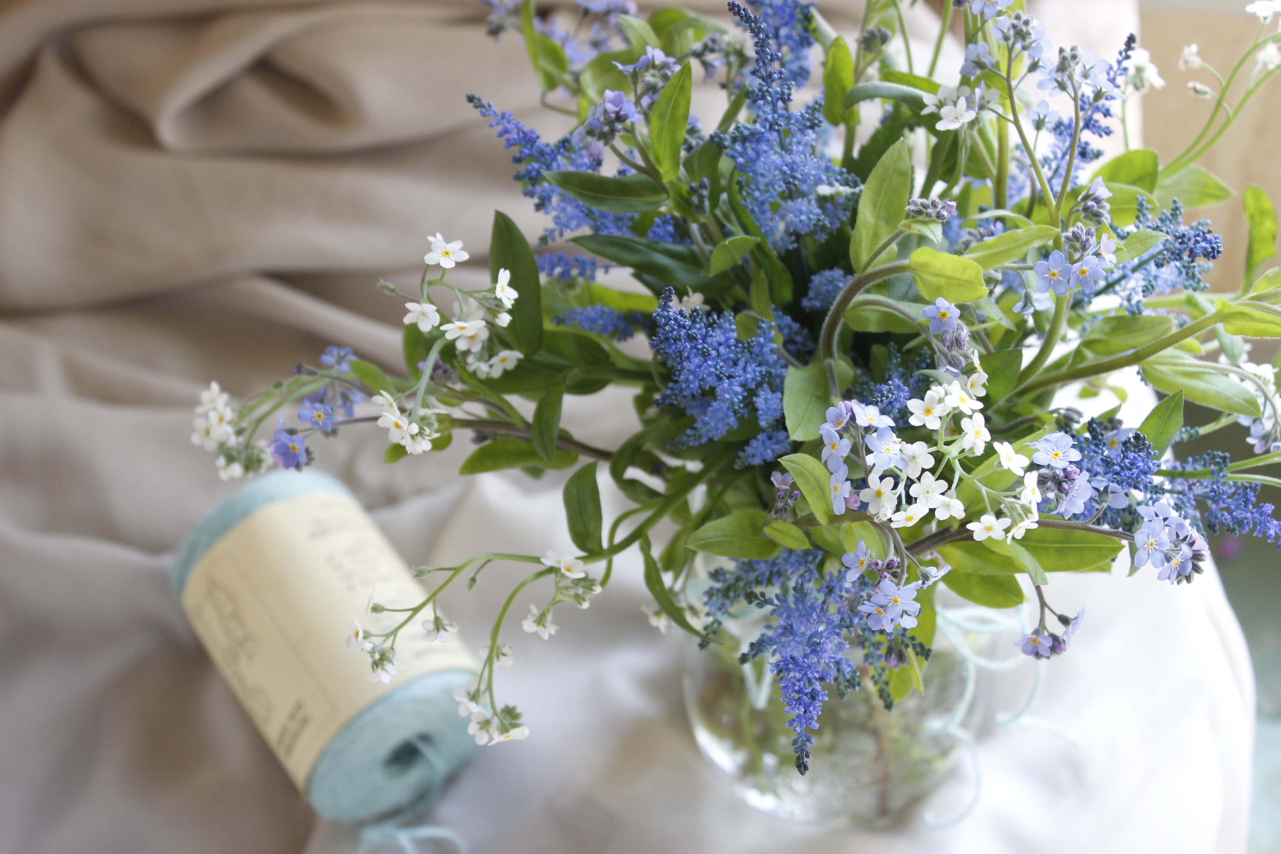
Query: Tell me the width of the green leaf at (x=520, y=281) in the real world. [mm] Just the number.
Result: 10
Query: Please tell me the depth of the blue flower cluster at (x=716, y=370) as seen from the camera. [mm] Just the number.
Result: 282
